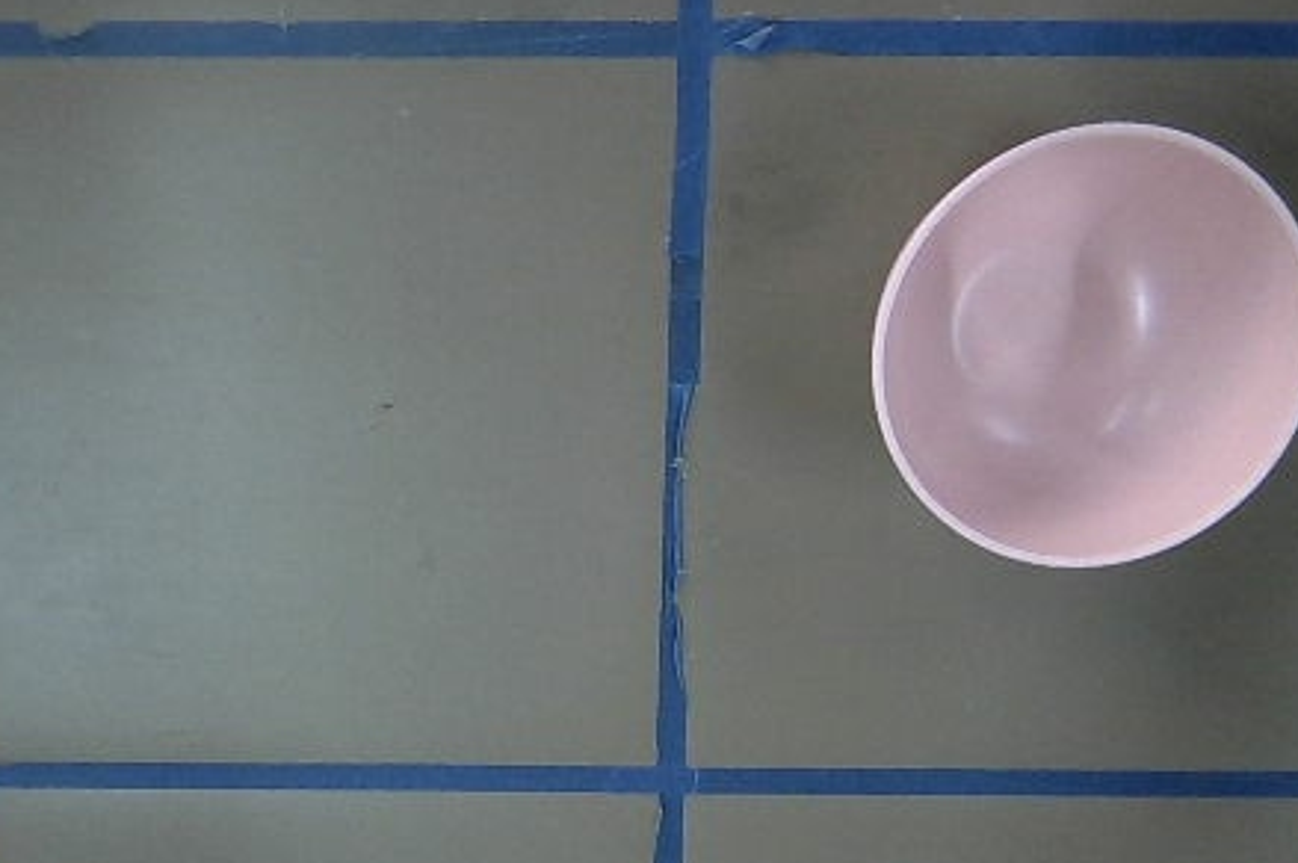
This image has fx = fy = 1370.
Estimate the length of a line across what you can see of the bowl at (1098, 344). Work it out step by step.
Real size ≈ 11.8 cm
Edge pixels: (1098, 125), (1098, 565)
Apparent size = 565 − 125 = 440 px
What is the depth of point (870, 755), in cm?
46.2
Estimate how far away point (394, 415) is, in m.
0.43
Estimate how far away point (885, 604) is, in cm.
44.6
